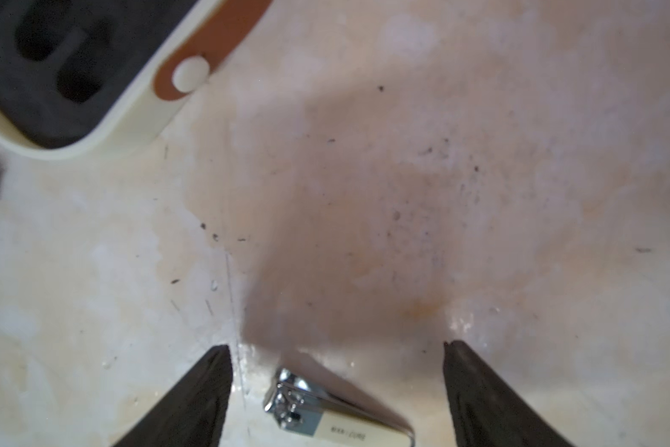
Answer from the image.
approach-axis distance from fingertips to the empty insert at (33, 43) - 3.3 cm.
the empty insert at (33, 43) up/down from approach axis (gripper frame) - 9.1 cm up.
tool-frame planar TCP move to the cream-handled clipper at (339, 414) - 0.3 cm to the right and 2.0 cm down.
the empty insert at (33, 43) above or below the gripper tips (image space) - Above.
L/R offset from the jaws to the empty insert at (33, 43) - 8.9 cm to the left.
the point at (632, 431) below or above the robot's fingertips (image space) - Below.
